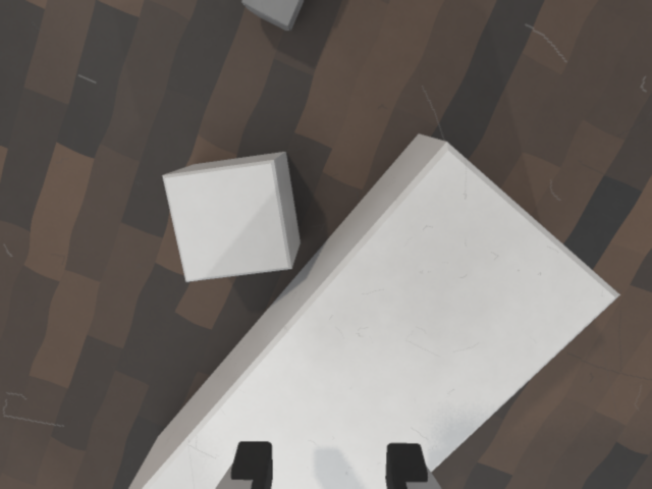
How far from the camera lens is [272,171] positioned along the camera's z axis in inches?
5.47

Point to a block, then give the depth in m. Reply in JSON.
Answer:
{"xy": [388, 335], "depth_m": 0.132}

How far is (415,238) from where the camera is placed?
4.93 inches

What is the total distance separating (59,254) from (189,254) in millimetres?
67

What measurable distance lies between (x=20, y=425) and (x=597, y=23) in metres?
0.26

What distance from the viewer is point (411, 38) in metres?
0.16

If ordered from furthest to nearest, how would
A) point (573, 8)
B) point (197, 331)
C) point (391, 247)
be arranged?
point (197, 331) > point (573, 8) > point (391, 247)

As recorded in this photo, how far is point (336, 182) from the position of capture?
0.562 feet

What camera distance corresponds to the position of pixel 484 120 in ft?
0.54

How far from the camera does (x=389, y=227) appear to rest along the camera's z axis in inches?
4.91

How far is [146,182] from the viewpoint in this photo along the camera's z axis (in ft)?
0.57

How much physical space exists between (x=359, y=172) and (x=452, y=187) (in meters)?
0.05

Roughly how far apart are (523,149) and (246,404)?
0.393 feet

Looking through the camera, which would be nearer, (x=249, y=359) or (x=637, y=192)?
(x=249, y=359)

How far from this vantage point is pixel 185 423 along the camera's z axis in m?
0.16

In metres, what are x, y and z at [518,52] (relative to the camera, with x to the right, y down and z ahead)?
(0.061, -0.061, 0.159)

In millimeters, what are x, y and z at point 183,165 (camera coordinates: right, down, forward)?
(-49, -27, 172)

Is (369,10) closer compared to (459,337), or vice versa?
(459,337)
